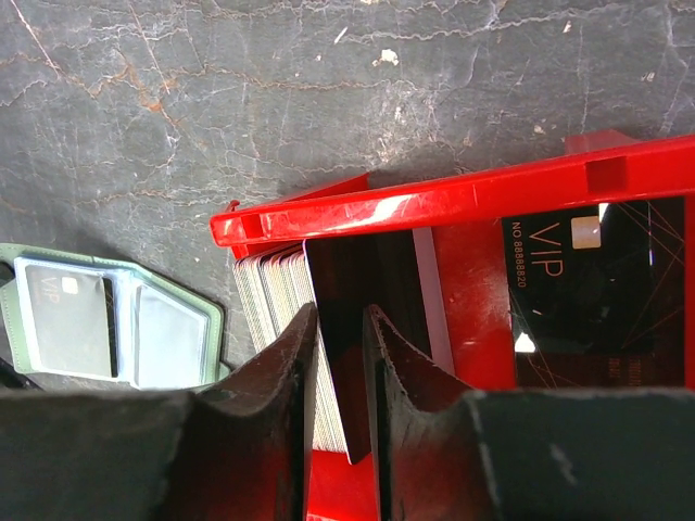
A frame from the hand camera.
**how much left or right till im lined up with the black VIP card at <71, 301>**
left 19 cm

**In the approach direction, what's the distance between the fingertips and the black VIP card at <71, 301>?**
8 cm

